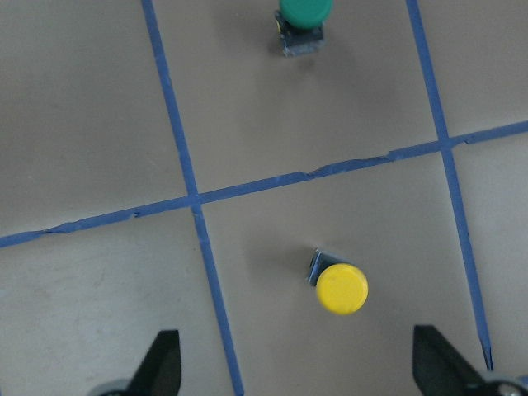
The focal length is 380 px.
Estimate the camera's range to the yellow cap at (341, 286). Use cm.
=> The depth is 28.6 centimeters.
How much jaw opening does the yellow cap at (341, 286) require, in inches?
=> 1.5 inches or so.
